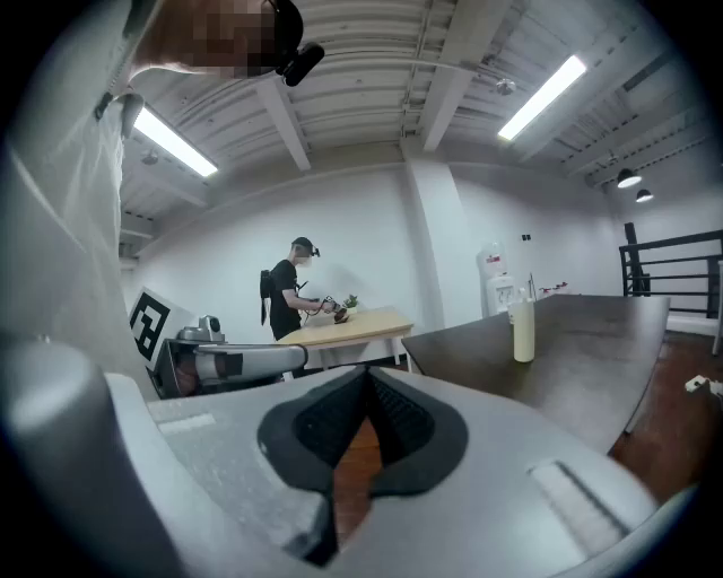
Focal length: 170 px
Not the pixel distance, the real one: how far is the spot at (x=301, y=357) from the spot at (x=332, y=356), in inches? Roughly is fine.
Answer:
80 in.
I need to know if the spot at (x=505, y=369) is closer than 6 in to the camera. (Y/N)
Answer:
N.
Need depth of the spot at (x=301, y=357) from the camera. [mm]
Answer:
165 mm.
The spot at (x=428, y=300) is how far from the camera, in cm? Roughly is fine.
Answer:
204 cm.
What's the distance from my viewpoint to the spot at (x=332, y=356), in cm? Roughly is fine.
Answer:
200 cm.
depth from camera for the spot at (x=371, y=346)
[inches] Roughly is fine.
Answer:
79 in.
